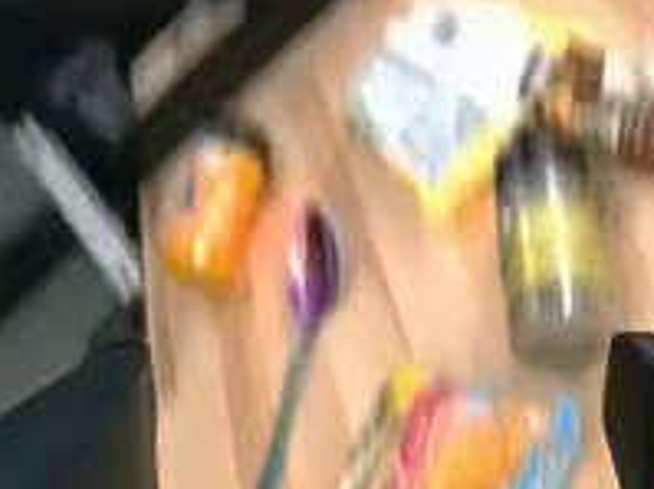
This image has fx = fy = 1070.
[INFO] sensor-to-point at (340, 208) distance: 64.8 centimetres
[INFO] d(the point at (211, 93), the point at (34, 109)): 13.5 centimetres
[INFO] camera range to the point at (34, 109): 80.0 centimetres
